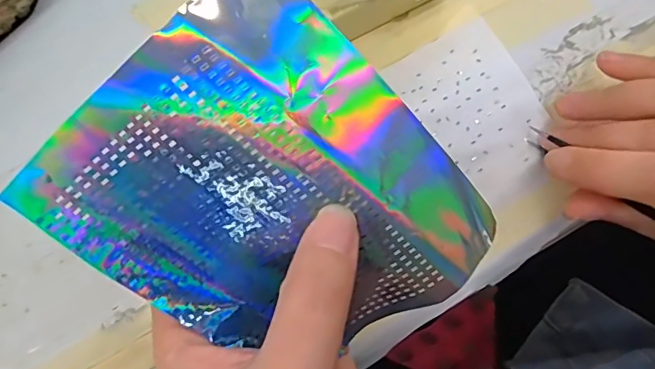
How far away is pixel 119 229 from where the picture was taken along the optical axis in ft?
0.522

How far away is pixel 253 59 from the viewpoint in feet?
0.464

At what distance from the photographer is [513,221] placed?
0.229 metres

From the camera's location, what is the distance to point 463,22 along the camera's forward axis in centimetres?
23.9

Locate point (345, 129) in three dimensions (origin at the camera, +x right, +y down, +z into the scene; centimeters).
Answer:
(0.6, -1.7, 15.1)

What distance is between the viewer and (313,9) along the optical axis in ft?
0.476

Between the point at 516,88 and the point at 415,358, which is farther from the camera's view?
the point at 415,358

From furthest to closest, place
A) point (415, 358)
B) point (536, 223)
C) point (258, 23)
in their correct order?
1. point (415, 358)
2. point (536, 223)
3. point (258, 23)

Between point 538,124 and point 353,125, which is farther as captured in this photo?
point 538,124

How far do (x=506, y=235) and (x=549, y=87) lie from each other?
2.94 inches

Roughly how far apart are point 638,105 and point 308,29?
13.9 centimetres

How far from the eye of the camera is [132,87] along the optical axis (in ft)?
0.455

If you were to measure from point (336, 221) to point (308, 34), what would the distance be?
58 mm

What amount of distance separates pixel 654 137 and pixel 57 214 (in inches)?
8.23

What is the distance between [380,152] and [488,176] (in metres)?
0.093

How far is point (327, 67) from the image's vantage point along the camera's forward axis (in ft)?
0.484

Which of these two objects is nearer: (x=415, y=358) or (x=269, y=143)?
(x=269, y=143)

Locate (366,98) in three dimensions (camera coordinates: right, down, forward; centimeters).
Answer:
(1.2, -2.7, 15.2)

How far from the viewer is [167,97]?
0.141 m

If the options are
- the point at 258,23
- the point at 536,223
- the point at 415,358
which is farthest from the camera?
the point at 415,358

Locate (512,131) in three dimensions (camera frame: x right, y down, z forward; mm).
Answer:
(88, -26, 232)

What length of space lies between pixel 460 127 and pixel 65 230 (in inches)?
6.60

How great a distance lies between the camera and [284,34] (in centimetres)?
14.4
